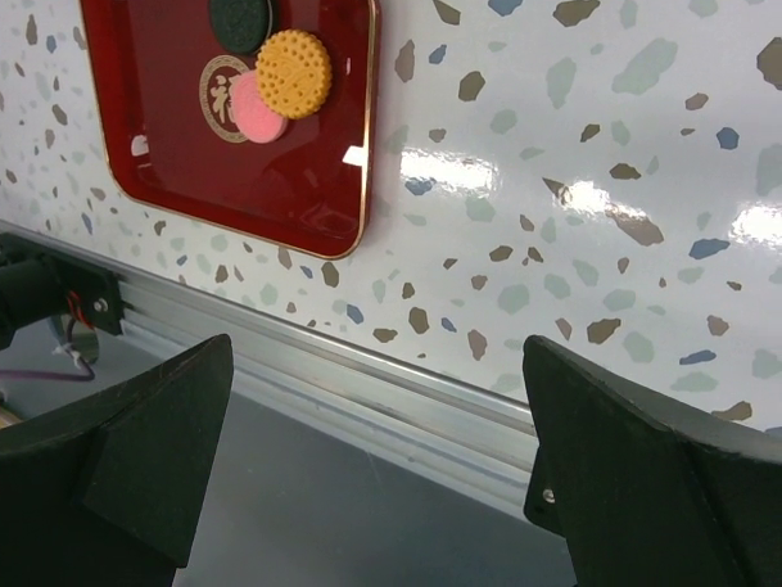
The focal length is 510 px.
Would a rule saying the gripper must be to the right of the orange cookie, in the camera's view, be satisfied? yes
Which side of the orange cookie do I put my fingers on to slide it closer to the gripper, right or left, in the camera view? left
